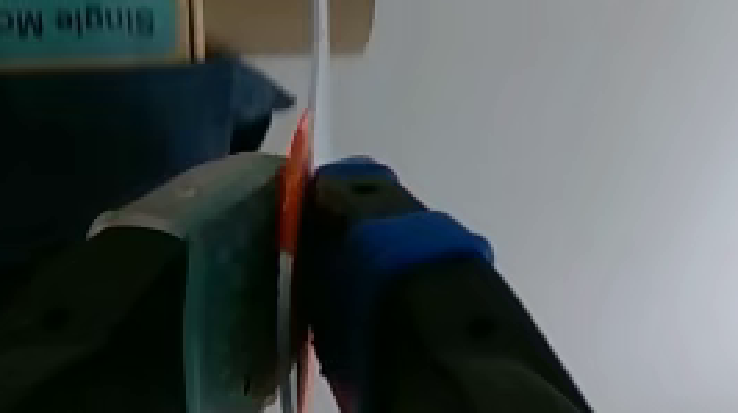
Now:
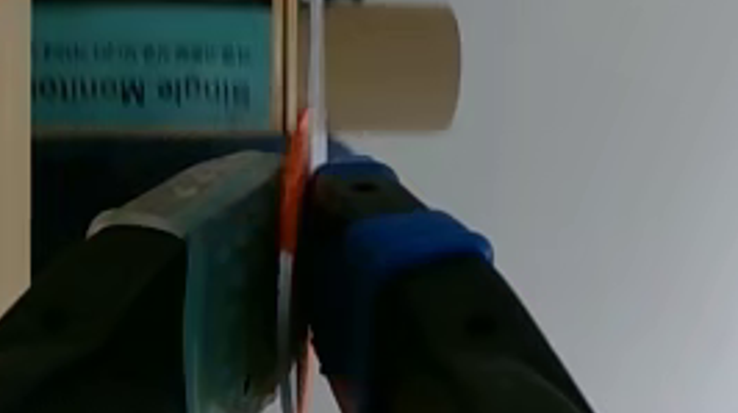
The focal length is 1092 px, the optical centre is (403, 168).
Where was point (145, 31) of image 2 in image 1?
out of view
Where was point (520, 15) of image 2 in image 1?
out of view
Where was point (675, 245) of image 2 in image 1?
[605, 156]
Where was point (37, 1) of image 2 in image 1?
out of view
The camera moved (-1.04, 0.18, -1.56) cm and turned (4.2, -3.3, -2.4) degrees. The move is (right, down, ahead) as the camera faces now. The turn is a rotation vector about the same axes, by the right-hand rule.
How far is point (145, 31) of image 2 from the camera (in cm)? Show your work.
In image 1: out of view, so can't triangulate
Estimated depth ~ 57.3 cm
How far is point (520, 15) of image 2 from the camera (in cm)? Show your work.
In image 1: out of view, so can't triangulate
Estimated depth ~ 114.0 cm
